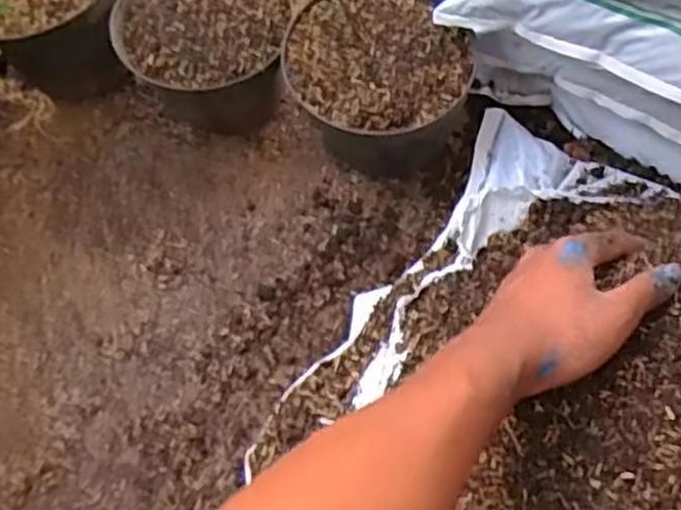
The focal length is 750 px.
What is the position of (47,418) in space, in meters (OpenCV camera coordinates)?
(-0.220, 0.124, 0.626)

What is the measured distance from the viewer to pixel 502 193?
22.74 inches

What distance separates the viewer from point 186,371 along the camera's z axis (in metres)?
0.64

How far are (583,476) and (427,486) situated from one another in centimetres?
16.3

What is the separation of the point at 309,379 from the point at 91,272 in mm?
229

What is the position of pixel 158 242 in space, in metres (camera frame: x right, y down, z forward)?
(-0.154, -0.013, 0.682)

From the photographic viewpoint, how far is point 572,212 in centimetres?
57.4

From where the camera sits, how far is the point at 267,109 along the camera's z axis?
0.71m

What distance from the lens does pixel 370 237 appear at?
66.8cm

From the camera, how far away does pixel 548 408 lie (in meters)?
0.43

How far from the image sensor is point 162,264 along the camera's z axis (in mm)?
673

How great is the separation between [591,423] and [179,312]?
14.41 inches

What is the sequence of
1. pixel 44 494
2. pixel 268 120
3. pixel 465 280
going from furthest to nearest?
1. pixel 268 120
2. pixel 44 494
3. pixel 465 280

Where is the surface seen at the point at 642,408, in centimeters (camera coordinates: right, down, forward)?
(17.0, 8.7, 40.8)

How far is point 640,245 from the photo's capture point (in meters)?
0.46

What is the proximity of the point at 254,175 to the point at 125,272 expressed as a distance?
13.7cm

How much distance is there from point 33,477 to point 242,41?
371 millimetres

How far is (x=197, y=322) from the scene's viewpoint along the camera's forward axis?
2.137 ft

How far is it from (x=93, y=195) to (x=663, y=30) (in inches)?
19.64

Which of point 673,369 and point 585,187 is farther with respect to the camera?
point 585,187

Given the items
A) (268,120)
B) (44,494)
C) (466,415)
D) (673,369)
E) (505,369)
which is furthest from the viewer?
(268,120)

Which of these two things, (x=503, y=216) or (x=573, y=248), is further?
(x=503, y=216)

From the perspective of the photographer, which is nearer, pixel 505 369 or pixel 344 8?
pixel 505 369
